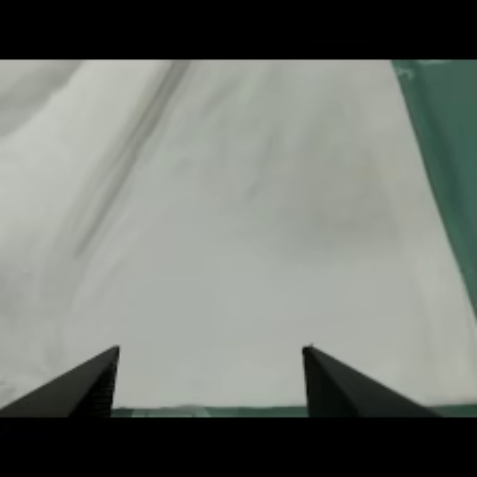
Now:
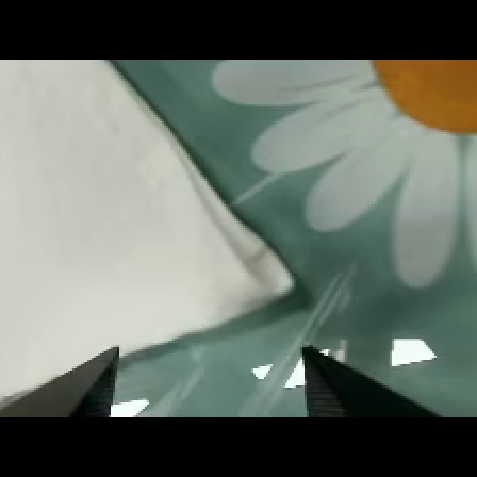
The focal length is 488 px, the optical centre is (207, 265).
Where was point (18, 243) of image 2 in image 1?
[220, 282]
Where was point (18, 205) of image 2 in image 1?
[243, 255]
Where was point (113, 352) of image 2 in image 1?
on the gripper
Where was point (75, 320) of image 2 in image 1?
[235, 358]
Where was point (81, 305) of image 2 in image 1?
[251, 348]
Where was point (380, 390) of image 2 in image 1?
on the gripper
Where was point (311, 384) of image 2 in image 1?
on the gripper
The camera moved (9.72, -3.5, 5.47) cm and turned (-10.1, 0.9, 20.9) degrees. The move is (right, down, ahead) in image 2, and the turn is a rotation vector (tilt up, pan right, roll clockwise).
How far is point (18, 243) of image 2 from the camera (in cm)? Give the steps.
Match in image 1: (220, 282)
Lens distortion: small
Corrected for the turn = (220, 282) rotated by (10.1, -0.9, -20.9) degrees = (202, 193)
Shift in x = 202 - 18 = 184 px
Pixels from centre = 202 - 207 = -5 px
Depth = (focal length × move right - pixels from centre × move ahead) / shift = (488 × 9.72 - (-5) × 5.47) / 184 = (4743.36 - (-27.35)) / 184 = 4770.71 / 184 = 25.9 cm
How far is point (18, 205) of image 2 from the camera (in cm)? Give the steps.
Match in image 1: (243, 255)
Lens distortion: small
Corrected for the turn = (243, 255) rotated by (10.1, -0.9, -20.9) degrees = (214, 159)
Shift in x = 214 - 18 = 196 px
Pixels from centre = 214 - 207 = 7 px
Depth = (focal length × move right - pixels from centre × move ahead) / shift = (488 × 9.72 - 7 × 5.47) / 196 = (4743.36 - 38.29) / 196 = 4705.07 / 196 = 24.0 cm
